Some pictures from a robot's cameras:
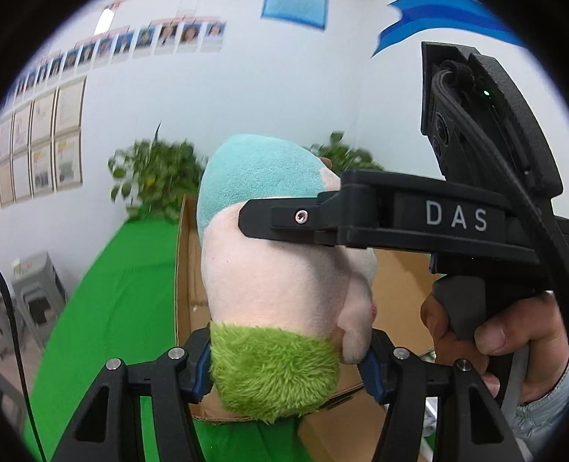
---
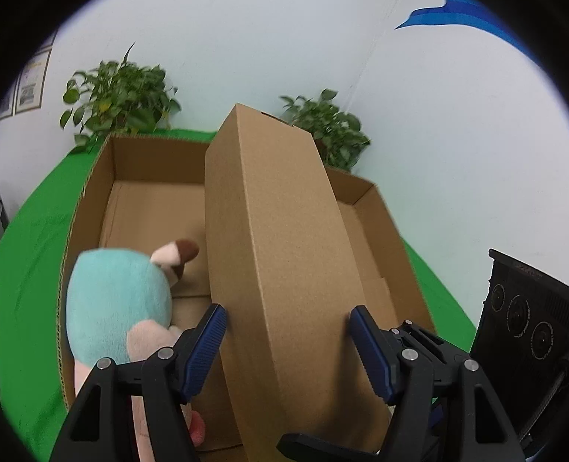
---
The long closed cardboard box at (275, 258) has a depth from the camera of 4.5 inches.
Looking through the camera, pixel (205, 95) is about 34.2 inches away.
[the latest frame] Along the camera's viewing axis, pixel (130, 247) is 8.8 inches out.
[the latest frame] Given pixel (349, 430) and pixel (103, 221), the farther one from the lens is pixel (103, 221).
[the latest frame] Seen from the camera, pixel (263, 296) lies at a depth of 4.0 inches.
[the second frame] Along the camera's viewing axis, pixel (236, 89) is 35.5 inches out.
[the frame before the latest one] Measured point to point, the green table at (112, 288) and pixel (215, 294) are 17.2 inches apart.
